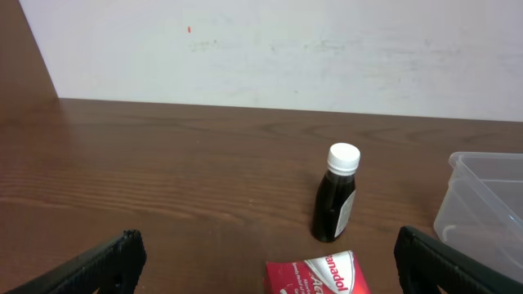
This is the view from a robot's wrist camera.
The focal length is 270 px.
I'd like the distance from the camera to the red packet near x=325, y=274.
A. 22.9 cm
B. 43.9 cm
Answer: A
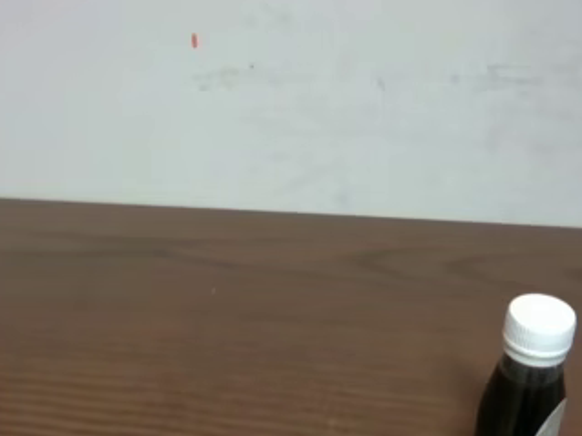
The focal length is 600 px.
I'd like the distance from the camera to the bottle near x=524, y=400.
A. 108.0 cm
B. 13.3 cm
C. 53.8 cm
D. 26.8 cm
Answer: D
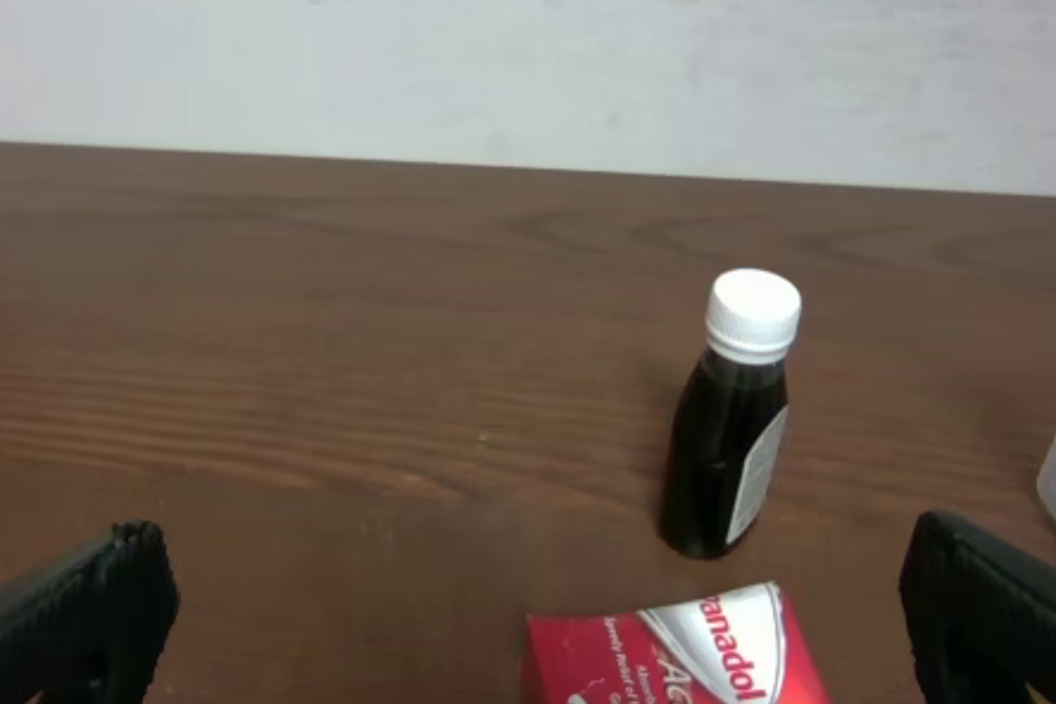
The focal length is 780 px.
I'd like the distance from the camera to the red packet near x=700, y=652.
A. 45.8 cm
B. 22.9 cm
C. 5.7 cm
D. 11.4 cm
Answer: B
